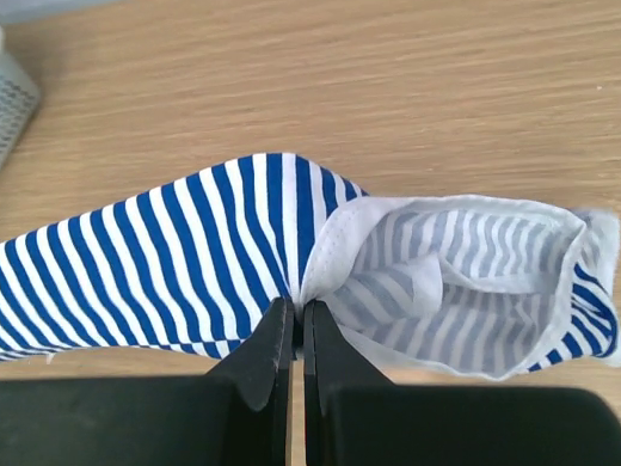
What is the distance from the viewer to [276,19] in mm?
544

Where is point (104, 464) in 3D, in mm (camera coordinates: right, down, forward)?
(-14, 15, 30)

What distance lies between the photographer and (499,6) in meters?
0.462

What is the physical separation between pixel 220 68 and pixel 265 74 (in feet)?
0.201

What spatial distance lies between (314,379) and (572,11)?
19.28 inches

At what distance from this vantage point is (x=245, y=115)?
1.716ft

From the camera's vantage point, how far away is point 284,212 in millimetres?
162

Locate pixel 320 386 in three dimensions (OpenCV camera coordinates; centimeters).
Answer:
(0.2, 2.5, 7.7)

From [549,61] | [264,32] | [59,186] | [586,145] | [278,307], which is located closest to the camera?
[278,307]

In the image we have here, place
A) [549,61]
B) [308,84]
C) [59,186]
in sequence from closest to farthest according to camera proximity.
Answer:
[549,61] → [308,84] → [59,186]

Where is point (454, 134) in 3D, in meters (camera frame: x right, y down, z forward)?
(0.136, -0.093, 0.444)

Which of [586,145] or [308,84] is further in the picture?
[308,84]

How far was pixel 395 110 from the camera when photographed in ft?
1.538

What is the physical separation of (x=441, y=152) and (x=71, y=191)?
44.0cm

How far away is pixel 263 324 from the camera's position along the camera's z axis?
11.3 cm

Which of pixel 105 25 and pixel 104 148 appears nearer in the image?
pixel 104 148

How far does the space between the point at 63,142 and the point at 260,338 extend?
0.601 meters

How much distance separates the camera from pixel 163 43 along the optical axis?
59.0 cm

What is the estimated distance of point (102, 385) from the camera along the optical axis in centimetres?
3.4

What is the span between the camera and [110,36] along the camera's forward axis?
623 millimetres

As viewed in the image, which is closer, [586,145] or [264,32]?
[586,145]

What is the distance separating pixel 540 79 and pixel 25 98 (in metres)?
0.607

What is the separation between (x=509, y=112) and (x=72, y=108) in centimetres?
52.9
